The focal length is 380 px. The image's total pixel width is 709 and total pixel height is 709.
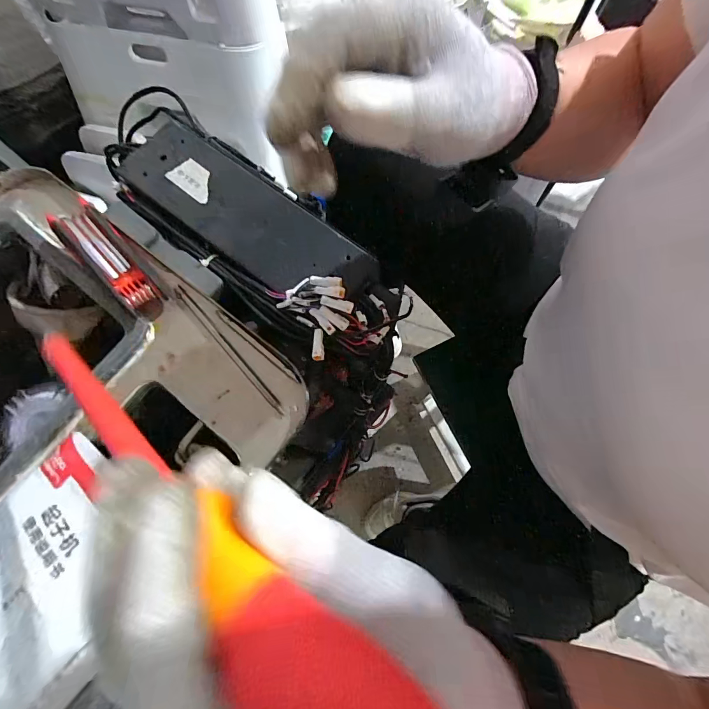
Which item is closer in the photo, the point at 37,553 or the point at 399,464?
the point at 37,553

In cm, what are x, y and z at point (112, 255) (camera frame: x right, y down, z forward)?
(-20.3, -8.3, 31.6)

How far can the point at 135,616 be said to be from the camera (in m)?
0.079

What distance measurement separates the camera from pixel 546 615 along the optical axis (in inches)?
15.28

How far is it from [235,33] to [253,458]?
79.7 cm

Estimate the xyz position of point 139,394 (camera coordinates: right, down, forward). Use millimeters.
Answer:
(-177, 33, 311)

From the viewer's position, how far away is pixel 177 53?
2.189 feet

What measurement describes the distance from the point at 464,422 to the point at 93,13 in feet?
3.027

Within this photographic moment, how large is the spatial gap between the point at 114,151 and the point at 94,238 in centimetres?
15.1

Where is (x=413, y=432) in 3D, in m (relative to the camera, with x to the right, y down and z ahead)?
(0.138, 0.183, 0.877)

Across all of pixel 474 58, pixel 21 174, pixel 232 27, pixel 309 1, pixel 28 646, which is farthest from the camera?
pixel 309 1

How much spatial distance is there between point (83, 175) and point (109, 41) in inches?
9.67

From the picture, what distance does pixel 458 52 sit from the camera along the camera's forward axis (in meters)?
0.158

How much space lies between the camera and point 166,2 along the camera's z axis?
0.645 m

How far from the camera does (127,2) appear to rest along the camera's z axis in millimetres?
652

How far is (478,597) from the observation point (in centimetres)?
41.1

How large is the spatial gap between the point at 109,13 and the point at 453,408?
883 mm

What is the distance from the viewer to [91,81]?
710 millimetres

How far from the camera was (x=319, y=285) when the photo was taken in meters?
0.313

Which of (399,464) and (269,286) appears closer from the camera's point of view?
(269,286)

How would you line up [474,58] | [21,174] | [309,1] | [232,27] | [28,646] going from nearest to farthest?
[474,58]
[28,646]
[21,174]
[232,27]
[309,1]

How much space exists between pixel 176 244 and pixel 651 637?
1.100 m
